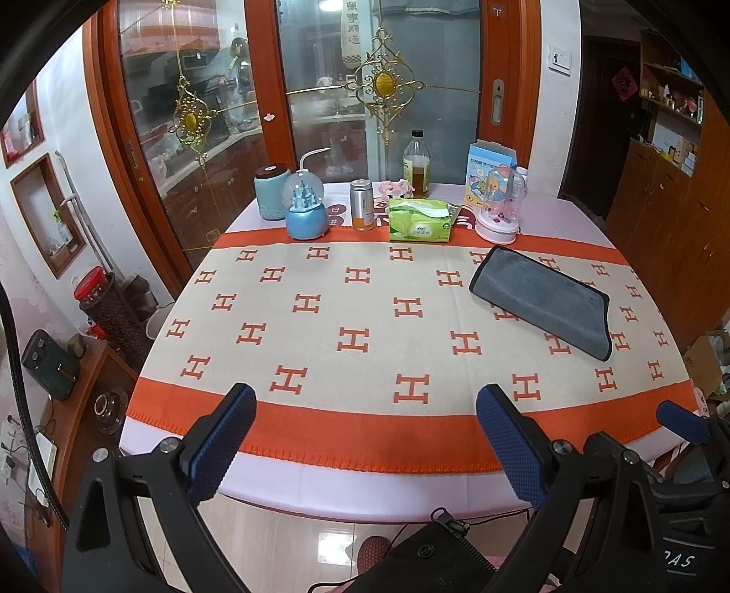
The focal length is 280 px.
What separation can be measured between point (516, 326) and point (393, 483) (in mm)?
321

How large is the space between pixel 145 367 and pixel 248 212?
1.791 feet

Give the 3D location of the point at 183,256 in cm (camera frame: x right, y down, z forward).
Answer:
(-91.1, -27.0, 120.3)

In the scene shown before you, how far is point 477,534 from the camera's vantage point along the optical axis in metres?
0.724

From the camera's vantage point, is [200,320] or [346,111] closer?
[200,320]

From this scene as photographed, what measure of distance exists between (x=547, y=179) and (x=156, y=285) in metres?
1.937

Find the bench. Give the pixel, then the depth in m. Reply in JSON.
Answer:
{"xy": [365, 493], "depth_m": 0.282}

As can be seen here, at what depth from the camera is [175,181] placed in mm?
930

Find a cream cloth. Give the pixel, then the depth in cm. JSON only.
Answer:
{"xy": [347, 319], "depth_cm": 46.2}

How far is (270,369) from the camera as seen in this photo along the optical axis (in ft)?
1.329

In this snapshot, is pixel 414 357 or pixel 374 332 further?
pixel 374 332

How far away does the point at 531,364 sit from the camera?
1.244ft

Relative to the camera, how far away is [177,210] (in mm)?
1041

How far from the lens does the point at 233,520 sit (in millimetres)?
780

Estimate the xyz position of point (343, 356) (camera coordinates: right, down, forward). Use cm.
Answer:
(-2.8, 7.1, 41.4)

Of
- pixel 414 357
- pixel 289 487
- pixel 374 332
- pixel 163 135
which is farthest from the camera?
pixel 163 135

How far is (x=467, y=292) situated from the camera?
49.1 cm

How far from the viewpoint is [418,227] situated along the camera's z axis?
0.570m

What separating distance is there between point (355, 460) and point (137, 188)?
137.7 cm
